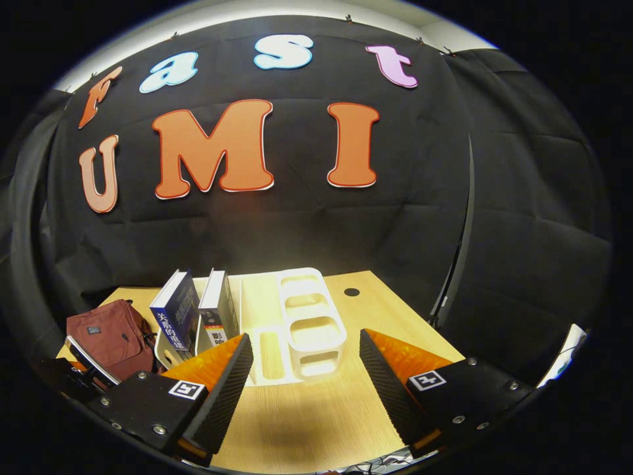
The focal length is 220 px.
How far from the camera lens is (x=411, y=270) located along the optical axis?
32.58 inches

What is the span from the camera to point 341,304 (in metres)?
0.610

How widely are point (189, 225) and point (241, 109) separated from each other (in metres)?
0.408

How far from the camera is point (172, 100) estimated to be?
0.364m

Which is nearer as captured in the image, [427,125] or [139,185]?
[139,185]

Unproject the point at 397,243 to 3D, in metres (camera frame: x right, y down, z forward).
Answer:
(0.303, 0.022, 0.750)

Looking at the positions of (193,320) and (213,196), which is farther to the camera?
(213,196)

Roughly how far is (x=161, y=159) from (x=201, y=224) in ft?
0.844

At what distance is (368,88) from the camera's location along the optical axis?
48.6 cm

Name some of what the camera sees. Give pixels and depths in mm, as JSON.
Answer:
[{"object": "bookshelf", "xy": [295, 330], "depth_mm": 334}]

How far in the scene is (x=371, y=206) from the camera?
2.150 feet

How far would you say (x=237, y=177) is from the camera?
520 mm

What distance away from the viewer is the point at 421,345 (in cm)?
41.6

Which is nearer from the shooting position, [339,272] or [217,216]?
[217,216]

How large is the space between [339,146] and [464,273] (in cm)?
72.3

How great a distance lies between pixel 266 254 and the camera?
0.659 m

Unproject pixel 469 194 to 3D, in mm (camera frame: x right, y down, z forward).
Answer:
(639, -201, 695)

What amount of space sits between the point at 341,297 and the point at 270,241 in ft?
0.991
